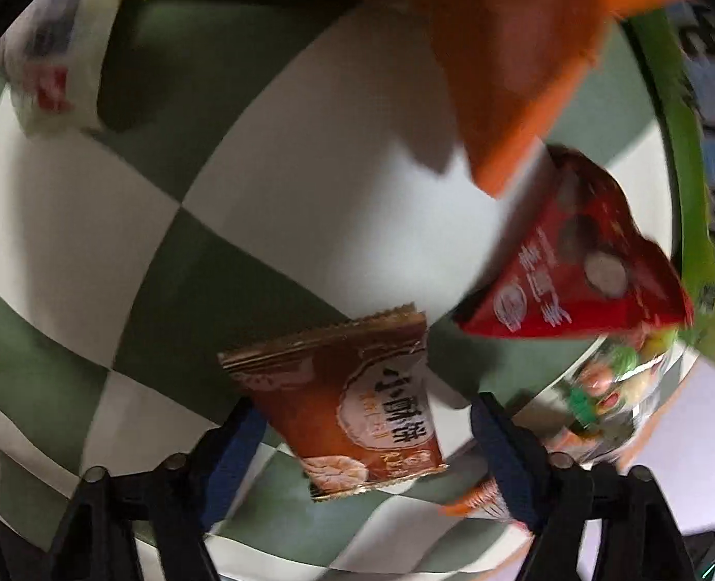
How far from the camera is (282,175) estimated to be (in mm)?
75

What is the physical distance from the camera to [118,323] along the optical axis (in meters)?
0.079

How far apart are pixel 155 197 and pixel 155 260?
1.8 centimetres

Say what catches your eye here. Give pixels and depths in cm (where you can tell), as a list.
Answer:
- candy-ball bag [607, 398]
- white packet [54, 46]
- red triangular packet [586, 258]
- orange bag [524, 46]
- green-and-white checked cloth [106, 227]: 6.9 cm
- brown biscuit packet [348, 403]

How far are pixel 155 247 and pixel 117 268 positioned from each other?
0.015 metres

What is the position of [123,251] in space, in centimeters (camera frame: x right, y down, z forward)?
(-6.7, -1.2, 7.3)

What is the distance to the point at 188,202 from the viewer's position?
0.237ft

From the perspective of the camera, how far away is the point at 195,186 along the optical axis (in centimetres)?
7.1

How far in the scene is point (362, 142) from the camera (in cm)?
7.6

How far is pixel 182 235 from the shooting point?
7.6 centimetres

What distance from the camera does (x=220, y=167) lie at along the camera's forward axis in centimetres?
7.1

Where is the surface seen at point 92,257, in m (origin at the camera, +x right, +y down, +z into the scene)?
(-0.079, -0.011, 0.070)

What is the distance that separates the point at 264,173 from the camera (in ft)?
0.242
